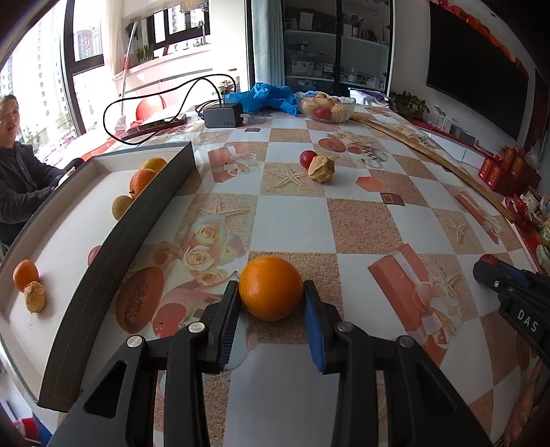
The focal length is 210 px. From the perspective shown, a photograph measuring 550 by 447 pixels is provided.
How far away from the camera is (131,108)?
1.364m

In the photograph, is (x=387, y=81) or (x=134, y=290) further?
(x=387, y=81)

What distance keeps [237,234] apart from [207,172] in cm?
10.6

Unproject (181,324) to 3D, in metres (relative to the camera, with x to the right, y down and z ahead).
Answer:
(-0.053, 0.053, 0.110)

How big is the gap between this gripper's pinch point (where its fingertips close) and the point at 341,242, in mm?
65

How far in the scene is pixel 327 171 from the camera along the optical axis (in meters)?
0.191

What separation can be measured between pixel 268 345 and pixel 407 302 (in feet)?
0.311

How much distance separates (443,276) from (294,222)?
0.135 m

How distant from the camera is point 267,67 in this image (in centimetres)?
112.0

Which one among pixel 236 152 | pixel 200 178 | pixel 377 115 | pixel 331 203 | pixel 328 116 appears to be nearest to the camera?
pixel 331 203

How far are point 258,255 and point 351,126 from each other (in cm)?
34.2

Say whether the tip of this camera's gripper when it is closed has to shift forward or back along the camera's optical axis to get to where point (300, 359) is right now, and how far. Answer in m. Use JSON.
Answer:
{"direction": "back", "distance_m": 0.033}

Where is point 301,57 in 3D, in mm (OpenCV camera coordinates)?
(263, -1445, 1266)

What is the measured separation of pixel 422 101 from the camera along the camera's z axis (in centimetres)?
133.8

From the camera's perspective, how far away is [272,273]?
0.101 m

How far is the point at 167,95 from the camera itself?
4.446 feet

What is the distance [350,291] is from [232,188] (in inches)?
5.60

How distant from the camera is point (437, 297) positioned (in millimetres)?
113

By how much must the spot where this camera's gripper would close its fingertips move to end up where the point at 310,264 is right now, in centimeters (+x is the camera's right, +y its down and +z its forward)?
(2.8, -1.5, 1.0)

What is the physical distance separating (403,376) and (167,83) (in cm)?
205.7

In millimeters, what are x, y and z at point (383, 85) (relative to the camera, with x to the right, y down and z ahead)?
(980, -1280, 1283)

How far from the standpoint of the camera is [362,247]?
149 mm

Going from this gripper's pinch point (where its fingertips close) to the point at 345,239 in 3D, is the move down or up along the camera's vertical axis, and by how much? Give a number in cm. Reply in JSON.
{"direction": "up", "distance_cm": 3.1}

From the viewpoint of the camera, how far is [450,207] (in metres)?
0.184

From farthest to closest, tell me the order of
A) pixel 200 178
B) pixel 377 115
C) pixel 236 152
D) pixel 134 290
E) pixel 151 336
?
pixel 377 115 → pixel 236 152 → pixel 200 178 → pixel 134 290 → pixel 151 336

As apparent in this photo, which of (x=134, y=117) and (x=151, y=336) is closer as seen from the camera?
(x=151, y=336)

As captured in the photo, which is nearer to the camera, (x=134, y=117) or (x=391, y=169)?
(x=391, y=169)
